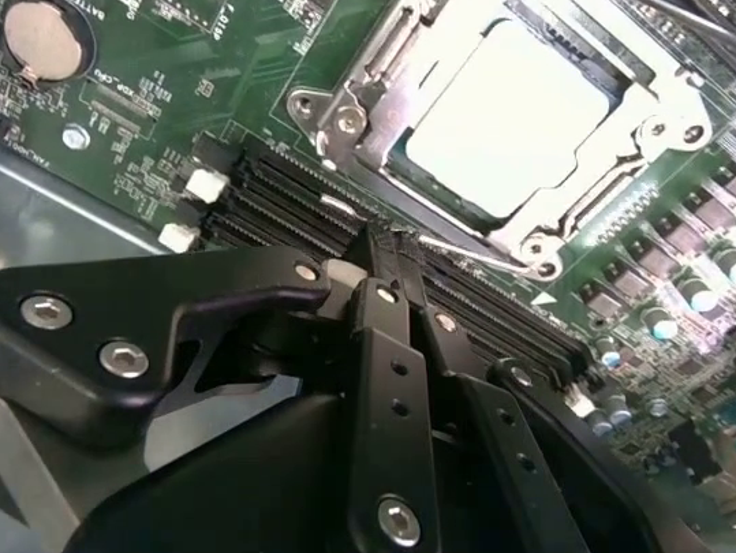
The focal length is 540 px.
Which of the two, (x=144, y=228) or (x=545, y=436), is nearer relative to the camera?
(x=545, y=436)

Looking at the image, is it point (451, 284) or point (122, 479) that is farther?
point (451, 284)

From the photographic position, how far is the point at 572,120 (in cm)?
14.6

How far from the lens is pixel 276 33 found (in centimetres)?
14.2

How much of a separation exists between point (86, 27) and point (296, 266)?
9.3cm

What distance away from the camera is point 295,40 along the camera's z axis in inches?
5.61

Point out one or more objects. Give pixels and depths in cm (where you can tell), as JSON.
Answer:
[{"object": "coin battery", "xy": [45, 36], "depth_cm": 13.7}, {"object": "cover", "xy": [361, 92], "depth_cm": 14.5}, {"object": "cpu", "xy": [512, 123], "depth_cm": 14.6}, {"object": "thin wire lever", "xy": [455, 247]}]

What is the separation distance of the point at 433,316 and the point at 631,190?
0.269ft

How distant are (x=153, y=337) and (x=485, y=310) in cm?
13.5

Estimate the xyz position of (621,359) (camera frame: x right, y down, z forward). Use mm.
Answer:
(92, 30, 200)

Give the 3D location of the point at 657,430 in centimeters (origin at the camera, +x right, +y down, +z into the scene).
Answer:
(11.8, 6.3, 22.4)

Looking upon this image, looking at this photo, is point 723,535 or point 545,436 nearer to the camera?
point 545,436

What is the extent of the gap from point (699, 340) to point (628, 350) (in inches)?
0.99

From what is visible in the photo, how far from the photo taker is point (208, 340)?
92 mm

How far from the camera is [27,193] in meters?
0.157

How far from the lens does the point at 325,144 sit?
154mm

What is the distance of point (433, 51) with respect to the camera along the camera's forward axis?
0.451ft

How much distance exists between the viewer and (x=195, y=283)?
9.0 centimetres
